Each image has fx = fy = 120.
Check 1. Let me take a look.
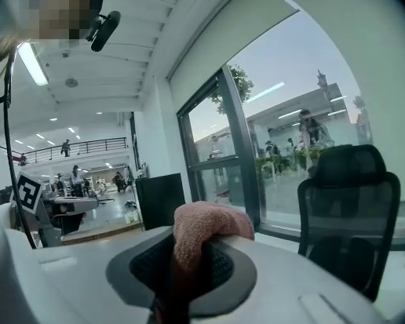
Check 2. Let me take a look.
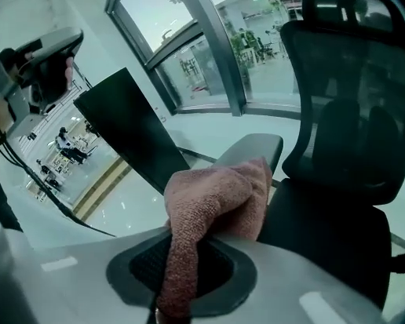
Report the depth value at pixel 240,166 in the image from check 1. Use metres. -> 1.01 m
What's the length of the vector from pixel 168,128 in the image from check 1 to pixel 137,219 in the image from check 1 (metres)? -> 1.94 m
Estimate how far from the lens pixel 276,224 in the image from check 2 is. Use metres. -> 0.32 m
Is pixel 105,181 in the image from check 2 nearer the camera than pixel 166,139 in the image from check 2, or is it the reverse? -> pixel 166,139 in the image from check 2
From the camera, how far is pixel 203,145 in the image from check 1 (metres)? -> 1.47 m
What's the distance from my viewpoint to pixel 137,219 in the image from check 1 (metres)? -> 2.08 m
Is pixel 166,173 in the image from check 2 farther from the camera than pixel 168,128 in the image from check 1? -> no
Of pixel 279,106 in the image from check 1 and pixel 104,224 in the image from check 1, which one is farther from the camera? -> pixel 104,224 in the image from check 1
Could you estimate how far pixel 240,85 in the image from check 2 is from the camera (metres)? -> 0.76 m
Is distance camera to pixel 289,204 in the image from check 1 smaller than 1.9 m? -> yes
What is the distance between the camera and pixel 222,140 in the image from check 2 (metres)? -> 0.83 m
